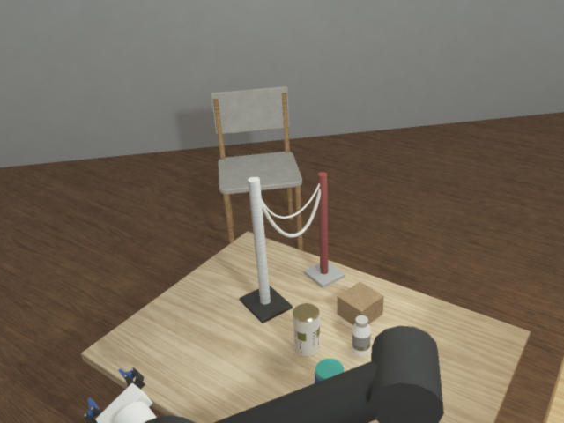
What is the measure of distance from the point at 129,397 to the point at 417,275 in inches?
79.43

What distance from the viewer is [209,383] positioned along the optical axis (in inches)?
47.10

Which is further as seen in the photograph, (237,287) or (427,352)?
(237,287)

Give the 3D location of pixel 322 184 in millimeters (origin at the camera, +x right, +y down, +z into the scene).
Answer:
(111, -71, 1357)

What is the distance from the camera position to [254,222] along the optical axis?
1276 millimetres

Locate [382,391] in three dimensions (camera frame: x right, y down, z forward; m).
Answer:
(0.143, 0.258, 0.715)

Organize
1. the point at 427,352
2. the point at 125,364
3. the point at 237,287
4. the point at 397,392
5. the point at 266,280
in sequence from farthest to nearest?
1. the point at 237,287
2. the point at 266,280
3. the point at 125,364
4. the point at 427,352
5. the point at 397,392

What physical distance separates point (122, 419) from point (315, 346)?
0.530 meters

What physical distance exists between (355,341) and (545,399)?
116.8 cm

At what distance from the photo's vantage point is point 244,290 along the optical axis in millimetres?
1490

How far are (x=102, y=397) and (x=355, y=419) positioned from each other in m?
1.639

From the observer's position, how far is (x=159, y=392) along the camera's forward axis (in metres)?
1.183

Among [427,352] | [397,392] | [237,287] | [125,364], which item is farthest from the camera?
[237,287]

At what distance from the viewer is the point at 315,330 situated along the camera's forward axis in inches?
47.64

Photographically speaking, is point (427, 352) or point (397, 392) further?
point (427, 352)

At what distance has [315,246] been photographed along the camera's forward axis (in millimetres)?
2926

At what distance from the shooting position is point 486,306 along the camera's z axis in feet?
7.872

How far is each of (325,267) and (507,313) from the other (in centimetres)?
130.3

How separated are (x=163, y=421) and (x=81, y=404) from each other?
145.8 centimetres

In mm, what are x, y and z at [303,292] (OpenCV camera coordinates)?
(64, 237, 1467)

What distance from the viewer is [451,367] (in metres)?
1.191

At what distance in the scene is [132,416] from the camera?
2.732 ft
